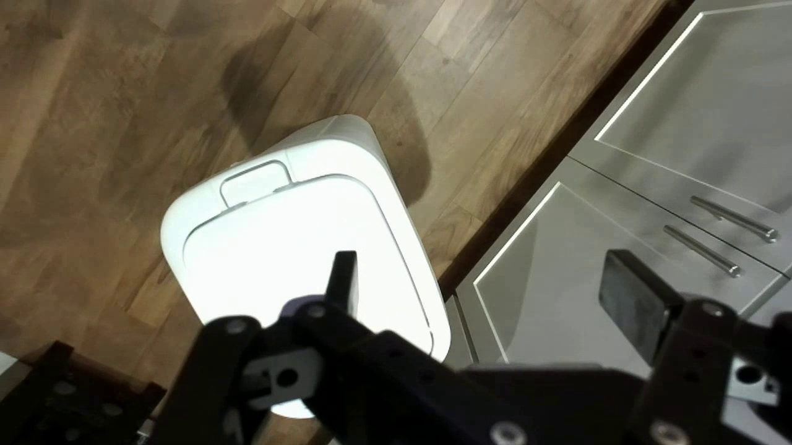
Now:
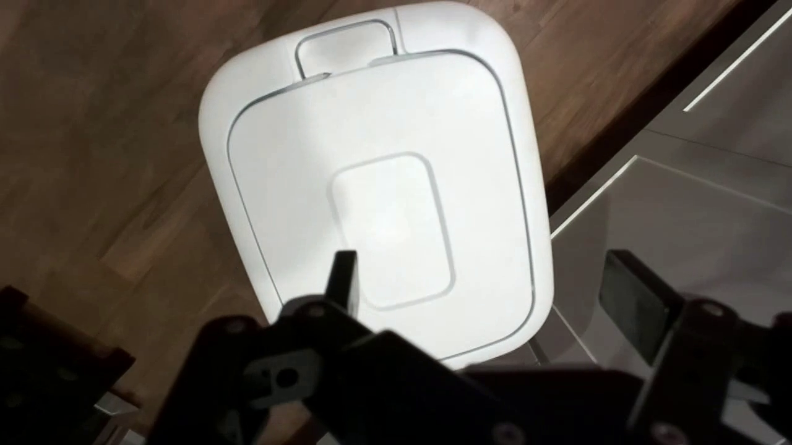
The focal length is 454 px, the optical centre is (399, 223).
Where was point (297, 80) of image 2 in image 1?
[223, 209]
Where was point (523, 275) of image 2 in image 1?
[420, 321]
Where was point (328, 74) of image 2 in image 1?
[244, 203]
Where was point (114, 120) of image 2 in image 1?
[122, 198]
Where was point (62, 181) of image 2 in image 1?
[87, 252]
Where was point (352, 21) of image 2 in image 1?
[257, 164]
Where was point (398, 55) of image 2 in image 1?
[292, 184]
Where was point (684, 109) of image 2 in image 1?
[595, 138]
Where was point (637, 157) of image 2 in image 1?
[559, 183]
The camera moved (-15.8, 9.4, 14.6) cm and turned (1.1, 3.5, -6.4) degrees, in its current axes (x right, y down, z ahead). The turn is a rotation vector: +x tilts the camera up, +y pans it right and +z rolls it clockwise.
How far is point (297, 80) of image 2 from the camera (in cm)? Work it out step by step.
Match in image 1: (223, 209)
Lens distortion: small
Without the rotation = (223, 209) rotated by (-1.1, -3.5, 6.4) degrees = (193, 196)
Disparity in y = 196 - 80 = 116 px
Pixels from centre = 196 - 223 = -27 px
Depth = (focal length · move down - pixels from centre · move ahead) / disparity = (454 · 9.4 - (-27) · 14.6) / 116 = (4267.6 - (-394.2)) / 116 = 4661.8 / 116 = 40.2 cm
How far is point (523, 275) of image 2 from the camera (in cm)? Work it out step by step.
Match in image 1: (420, 321)
Lens distortion: small
Without the rotation = (420, 321) rotated by (-1.1, -3.5, 6.4) degrees = (381, 330)
Disparity in x = 381 - 523 = -142 px
Pixels from centre = 381 - 399 = -18 px
Depth = (focal length · move right - pixels from centre · move ahead) / disparity = (454 · (-15.8) - (-18) · 14.6) / (-142) = (-7173.2 - (-262.8)) / (-142) = -6910.4 / (-142) = 48.7 cm
